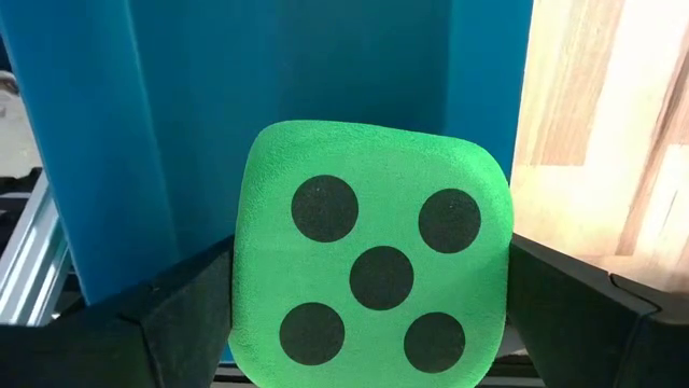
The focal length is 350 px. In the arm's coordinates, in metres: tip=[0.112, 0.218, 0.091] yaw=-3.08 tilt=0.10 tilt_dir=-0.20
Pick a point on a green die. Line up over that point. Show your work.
Green die: at (374, 220)
Going straight down, the gripper lands at: (376, 251)
Error right in the picture ~ -0.001 m
Error up in the picture ~ 0.016 m
Picture right, in the arm's axes = (cos(yaw), sin(yaw)) = (cos(-3.08), sin(-3.08)) = (-0.998, -0.062)
Picture up, in the arm's axes = (-sin(yaw), cos(yaw)) = (0.062, -0.998)
Move = error right * picture right + error up * picture up = -0.001 * (-0.998, -0.062) + 0.016 * (0.062, -0.998) = (0.002, -0.016) m
New position = tip + move = (0.112, 0.218) + (0.002, -0.016) = (0.114, 0.202) m
Length of the move = sqrt(0.002**2 + (-0.016)**2) = 0.016 m
Lined up to begin with (within 0.02 m)? 0.016 < 0.02, so yes
